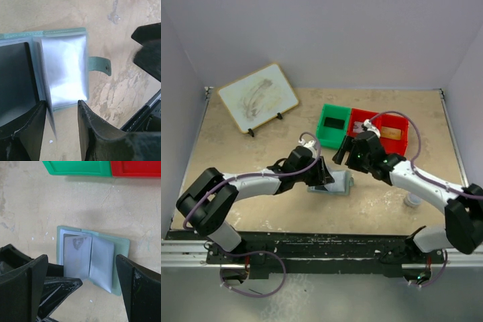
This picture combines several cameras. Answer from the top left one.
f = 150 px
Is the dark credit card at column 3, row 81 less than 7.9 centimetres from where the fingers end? yes
